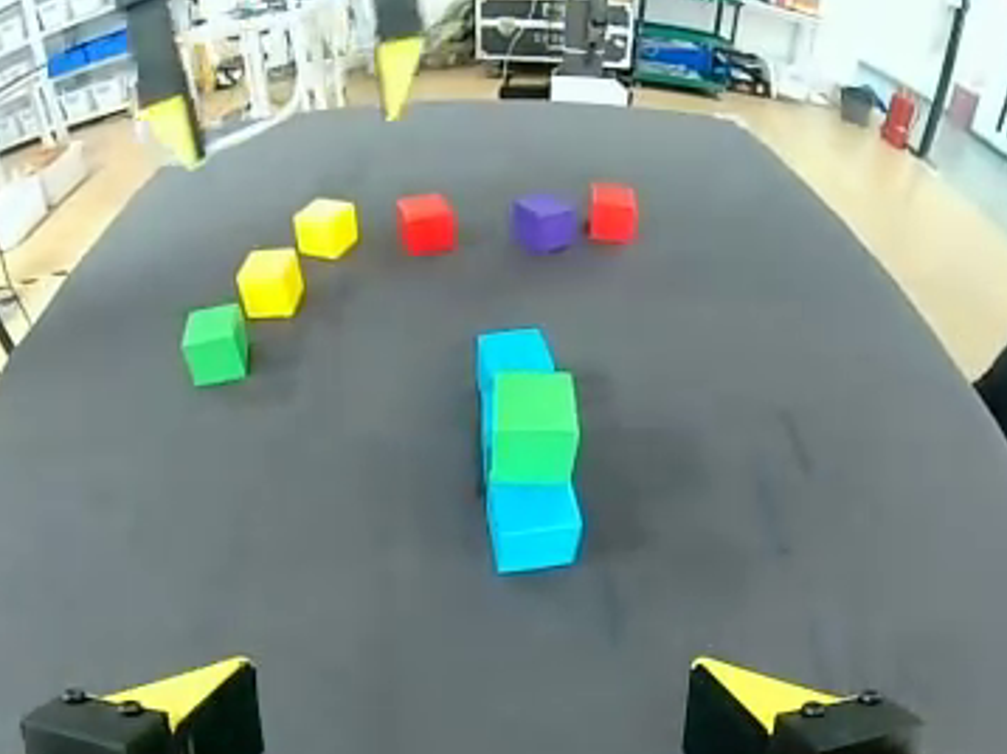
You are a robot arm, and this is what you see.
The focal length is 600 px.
Query: If the robot must leave behind whichever item appears nearer the top of the photo, which of the green cube at (535, 437) or the purple cube at (547, 226) does it take?
A. the purple cube
B. the green cube
Result: B
Query: A vertical line sweeps across the photo from left to right. Which does it reach last, the yellow cube at (327, 220) or the purple cube at (547, 226)?
A. the yellow cube
B. the purple cube
Result: B
